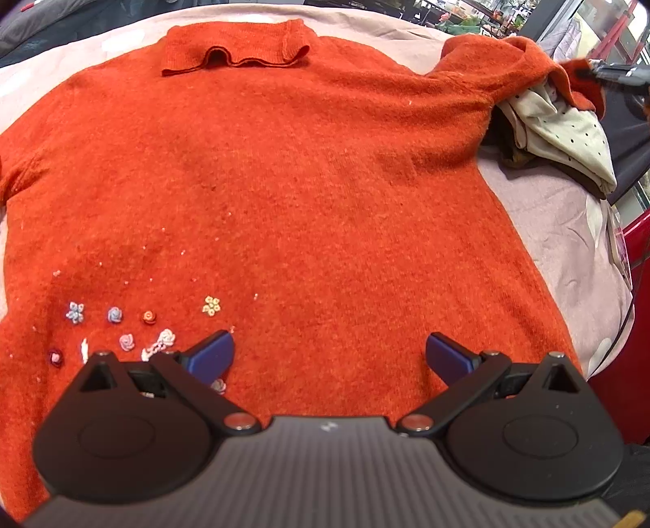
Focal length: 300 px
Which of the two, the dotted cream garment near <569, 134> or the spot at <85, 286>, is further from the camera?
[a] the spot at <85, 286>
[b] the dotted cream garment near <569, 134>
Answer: b
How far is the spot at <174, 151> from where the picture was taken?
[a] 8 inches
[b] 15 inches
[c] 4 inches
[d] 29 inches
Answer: a
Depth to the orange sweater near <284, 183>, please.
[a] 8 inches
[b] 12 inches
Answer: a
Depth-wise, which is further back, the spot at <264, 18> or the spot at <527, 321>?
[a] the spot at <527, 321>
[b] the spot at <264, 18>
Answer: b
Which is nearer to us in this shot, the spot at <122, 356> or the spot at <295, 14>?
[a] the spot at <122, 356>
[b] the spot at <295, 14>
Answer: a
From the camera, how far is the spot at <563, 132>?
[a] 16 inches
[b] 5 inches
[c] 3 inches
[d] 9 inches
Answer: d
